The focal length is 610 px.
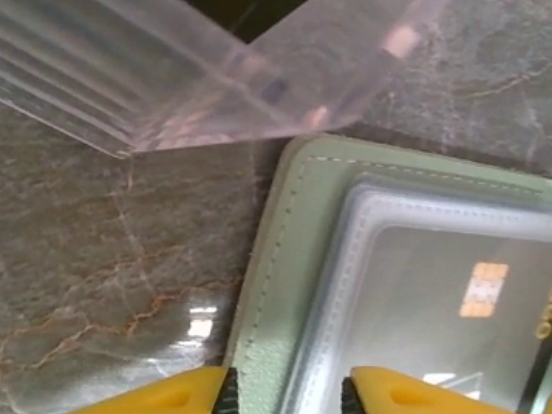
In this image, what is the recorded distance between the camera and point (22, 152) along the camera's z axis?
0.272 ft

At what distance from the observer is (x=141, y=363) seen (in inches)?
4.05

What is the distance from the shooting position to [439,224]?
105 mm

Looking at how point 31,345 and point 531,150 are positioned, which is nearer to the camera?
point 31,345

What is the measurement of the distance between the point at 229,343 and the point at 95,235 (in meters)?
0.031

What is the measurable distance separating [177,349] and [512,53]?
7.9 cm

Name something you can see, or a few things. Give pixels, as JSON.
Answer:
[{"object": "clear acrylic stand", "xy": [181, 91]}]

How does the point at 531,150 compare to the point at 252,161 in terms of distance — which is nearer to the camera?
the point at 252,161

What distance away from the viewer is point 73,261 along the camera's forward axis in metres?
0.092

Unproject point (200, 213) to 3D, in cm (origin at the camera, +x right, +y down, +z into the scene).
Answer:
(-1.2, 0.1, 9.7)

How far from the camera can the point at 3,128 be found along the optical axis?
8.1cm

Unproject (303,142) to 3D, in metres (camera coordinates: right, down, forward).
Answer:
(0.005, -0.011, 0.099)

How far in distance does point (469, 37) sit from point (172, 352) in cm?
7.4

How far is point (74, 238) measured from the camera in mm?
90

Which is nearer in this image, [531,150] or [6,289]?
[6,289]

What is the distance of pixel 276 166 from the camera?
0.099 metres

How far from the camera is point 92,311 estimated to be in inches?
3.77

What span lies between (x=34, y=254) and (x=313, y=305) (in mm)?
46
